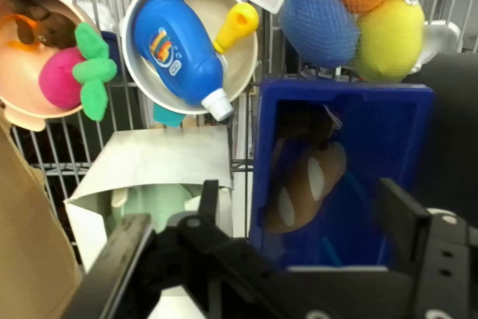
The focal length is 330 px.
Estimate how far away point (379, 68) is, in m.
0.329
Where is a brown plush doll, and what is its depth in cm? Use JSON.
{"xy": [53, 32], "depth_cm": 31.5}
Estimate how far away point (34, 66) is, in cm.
34.9
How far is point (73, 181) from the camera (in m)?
0.436
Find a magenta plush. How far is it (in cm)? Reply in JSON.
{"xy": [60, 86], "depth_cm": 31.5}
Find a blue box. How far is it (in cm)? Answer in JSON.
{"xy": [382, 111], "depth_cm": 30.6}
